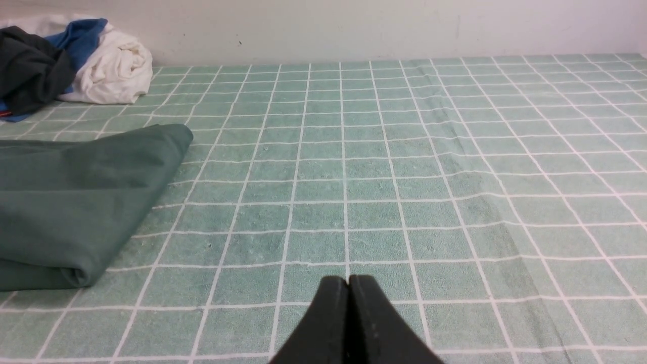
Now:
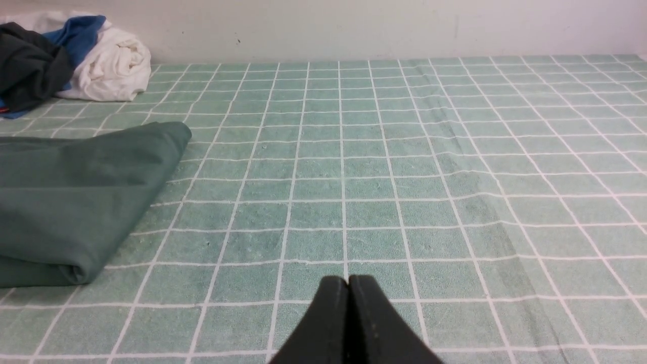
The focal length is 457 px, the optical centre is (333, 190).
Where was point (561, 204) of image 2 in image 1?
[564, 204]
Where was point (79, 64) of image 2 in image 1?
[80, 67]
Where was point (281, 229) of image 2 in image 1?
[282, 231]
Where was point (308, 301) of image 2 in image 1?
[309, 302]
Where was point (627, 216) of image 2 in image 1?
[630, 216]
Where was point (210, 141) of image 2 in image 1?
[211, 143]
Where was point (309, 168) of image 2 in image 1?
[310, 169]
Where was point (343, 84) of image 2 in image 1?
[344, 85]
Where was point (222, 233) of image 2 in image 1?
[224, 235]
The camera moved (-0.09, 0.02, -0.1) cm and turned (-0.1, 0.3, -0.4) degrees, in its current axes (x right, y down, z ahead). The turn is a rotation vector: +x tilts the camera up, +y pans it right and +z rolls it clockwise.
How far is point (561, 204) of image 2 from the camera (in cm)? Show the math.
In image 1: (564, 204)
Lens distortion: small
Without the rotation = (564, 204) rotated by (0.1, -0.3, 0.4) degrees = (561, 205)
Disparity in y = 205 − 204 = 1 px, too small to triangulate
Depth ≈ 40.7 cm
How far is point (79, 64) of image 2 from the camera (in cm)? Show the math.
In image 1: (80, 67)
Lens distortion: small
Without the rotation = (80, 67) rotated by (0.1, -0.3, 0.4) degrees = (78, 64)
Disparity in x = 78 − 79 = -1 px, too small to triangulate
Depth ≈ 65.7 cm
